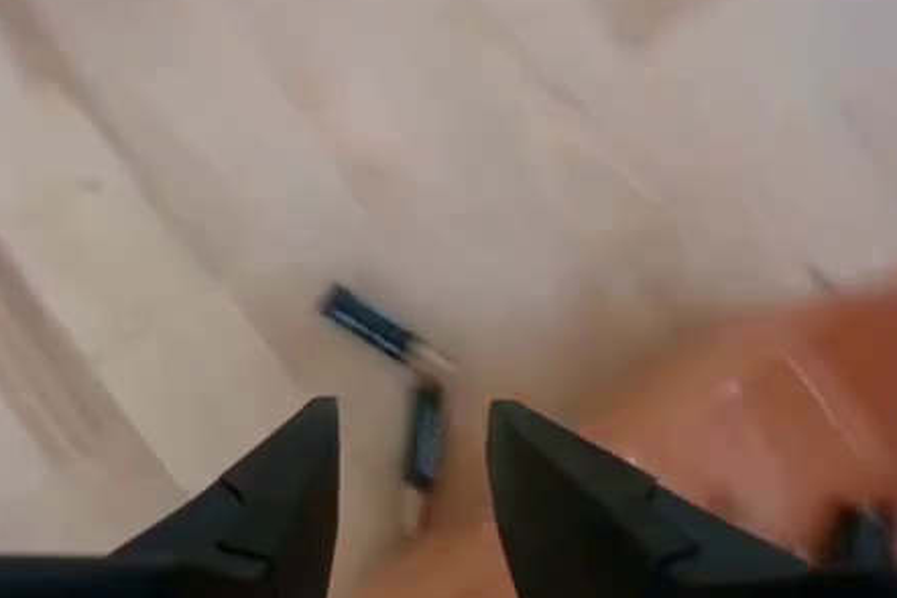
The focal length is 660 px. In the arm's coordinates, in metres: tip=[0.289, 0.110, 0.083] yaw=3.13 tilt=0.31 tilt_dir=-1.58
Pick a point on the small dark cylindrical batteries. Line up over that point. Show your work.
Small dark cylindrical batteries: at (383, 330)
Where the gripper would land: (392, 354)
Error right in the picture ~ -0.003 m
Error up in the picture ~ 0.007 m
Picture right, in the arm's axes = (cos(yaw), sin(yaw)) = (cos(3.13), sin(3.13)) = (-1.000, 0.012)
Picture up, in the arm's axes = (-sin(yaw), cos(yaw)) = (-0.012, -1.000)
Move = error right * picture right + error up * picture up = -0.003 * (-1.000, 0.012) + 0.007 * (-0.012, -1.000) = (0.003, -0.007) m
Target = tip + move = (0.289, 0.110) + (0.003, -0.007) = (0.292, 0.103) m
Distance to move = sqrt(0.003**2 + (-0.007)**2) = 0.008 m
Lined up before moving (within 0.02 m)? 0.008 < 0.02, so yes
